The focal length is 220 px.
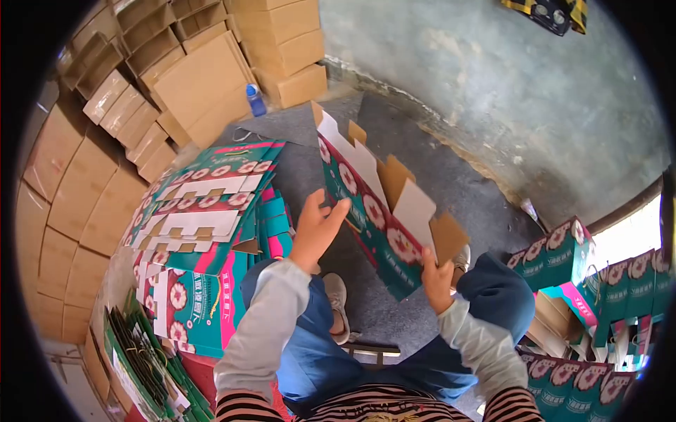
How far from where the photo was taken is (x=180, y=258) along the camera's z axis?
0.481 meters

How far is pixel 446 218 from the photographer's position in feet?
0.993

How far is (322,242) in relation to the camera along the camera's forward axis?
0.304 m

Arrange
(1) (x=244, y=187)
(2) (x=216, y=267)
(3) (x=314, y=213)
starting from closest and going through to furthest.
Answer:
(3) (x=314, y=213)
(2) (x=216, y=267)
(1) (x=244, y=187)

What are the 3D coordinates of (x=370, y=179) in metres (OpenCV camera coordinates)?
(0.046, -0.079, 0.409)

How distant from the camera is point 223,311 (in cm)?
49.4

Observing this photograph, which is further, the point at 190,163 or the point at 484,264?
the point at 190,163

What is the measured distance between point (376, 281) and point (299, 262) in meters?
0.538

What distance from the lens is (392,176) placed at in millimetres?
369

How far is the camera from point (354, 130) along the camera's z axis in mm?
411

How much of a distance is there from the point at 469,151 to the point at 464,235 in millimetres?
838

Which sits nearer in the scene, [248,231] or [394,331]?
[248,231]

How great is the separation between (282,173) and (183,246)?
540mm

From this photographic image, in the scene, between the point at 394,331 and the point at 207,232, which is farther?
the point at 394,331

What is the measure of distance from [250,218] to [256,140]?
54.8cm

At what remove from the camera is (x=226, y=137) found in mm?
962

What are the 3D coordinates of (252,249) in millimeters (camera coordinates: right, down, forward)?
(-264, 80, 568)

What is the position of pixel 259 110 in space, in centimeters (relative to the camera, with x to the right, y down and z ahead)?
(-45.1, -56.9, 95.6)

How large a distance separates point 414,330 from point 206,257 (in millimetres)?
708

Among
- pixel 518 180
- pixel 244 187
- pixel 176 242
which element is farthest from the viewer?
pixel 518 180

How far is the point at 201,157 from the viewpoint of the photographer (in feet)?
2.821

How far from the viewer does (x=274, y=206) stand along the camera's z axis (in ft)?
2.484

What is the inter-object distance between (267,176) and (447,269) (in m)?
0.618
